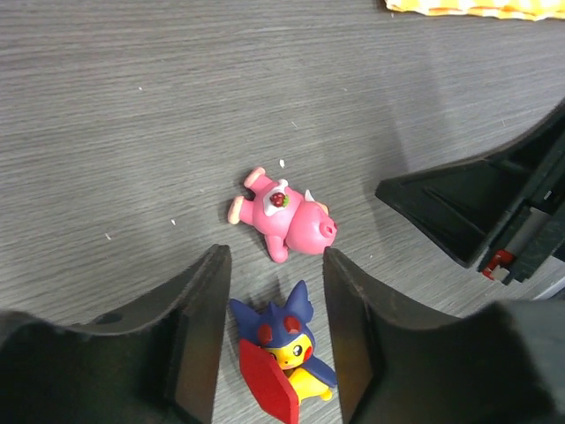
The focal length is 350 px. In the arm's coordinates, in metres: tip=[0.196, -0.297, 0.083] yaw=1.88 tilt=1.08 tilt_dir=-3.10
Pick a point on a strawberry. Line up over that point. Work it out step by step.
Strawberry: at (279, 199)
Spot straight below the gripper: (225, 258)
Error right in the picture ≈ 0.019 m
Error up in the picture ≈ 0.032 m
Picture right, in the arm's axes = (cos(yaw), sin(yaw)) = (cos(1.88), sin(1.88)) = (-0.304, 0.953)
Picture up, in the arm's axes = (-sin(yaw), cos(yaw)) = (-0.953, -0.304)
Move = error right × picture right + error up × picture up = 0.019 × (-0.304, 0.953) + 0.032 × (-0.953, -0.304) = (-0.036, 0.008) m
Target = tip + move = (0.196, -0.297) + (-0.036, 0.008) = (0.160, -0.289) m
Distance to move = √((-0.036)² + 0.008²) = 0.037 m
Lined up to begin with (within 0.02 m)? 0.037 ≥ 0.02, so no
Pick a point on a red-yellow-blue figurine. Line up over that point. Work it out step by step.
Red-yellow-blue figurine: at (283, 373)
Spot straight below the gripper: (225, 258)
Error right in the picture ≈ 0.022 m
Error up in the picture ≈ -0.060 m
Picture right, in the arm's axes = (cos(yaw), sin(yaw)) = (cos(1.88), sin(1.88)) = (-0.304, 0.953)
Picture up, in the arm's axes = (-sin(yaw), cos(yaw)) = (-0.953, -0.304)
Move = error right × picture right + error up × picture up = 0.022 × (-0.304, 0.953) + (-0.060) × (-0.953, -0.304) = (0.050, 0.039) m
Target = tip + move = (0.196, -0.297) + (0.050, 0.039) = (0.246, -0.258) m
Distance to move = √(0.050² + 0.039²) = 0.063 m
Lined up to begin with (within 0.02 m)? 0.063 ≥ 0.02, so no
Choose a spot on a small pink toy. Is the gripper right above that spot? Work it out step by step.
Small pink toy: at (293, 221)
Spot straight below the gripper: (225, 258)
Error right in the picture ≈ 0.030 m
Error up in the picture ≈ 0.021 m
Picture right, in the arm's axes = (cos(yaw), sin(yaw)) = (cos(1.88), sin(1.88)) = (-0.304, 0.953)
Picture up, in the arm's axes = (-sin(yaw), cos(yaw)) = (-0.953, -0.304)
Move = error right × picture right + error up × picture up = 0.030 × (-0.304, 0.953) + 0.021 × (-0.953, -0.304) = (-0.029, 0.022) m
Target = tip + move = (0.196, -0.297) + (-0.029, 0.022) = (0.167, -0.275) m
Distance to move = √((-0.029)² + 0.022²) = 0.036 m
Lined up (within 0.02 m)? 0.036 ≥ 0.02, so no
